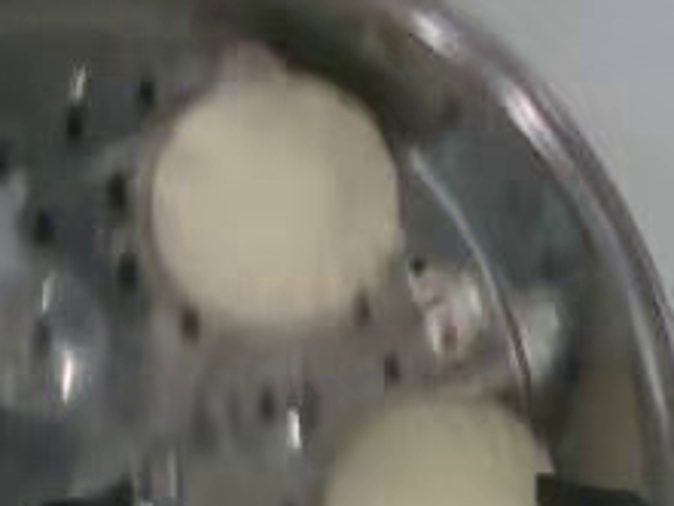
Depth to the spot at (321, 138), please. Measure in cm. 28.7
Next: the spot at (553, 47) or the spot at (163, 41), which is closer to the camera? spot at (163, 41)
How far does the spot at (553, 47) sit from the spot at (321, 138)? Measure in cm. 29.9
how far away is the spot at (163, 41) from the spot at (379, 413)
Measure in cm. 13.4
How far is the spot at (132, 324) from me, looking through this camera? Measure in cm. 29.8
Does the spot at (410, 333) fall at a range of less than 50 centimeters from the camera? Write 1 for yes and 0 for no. 1
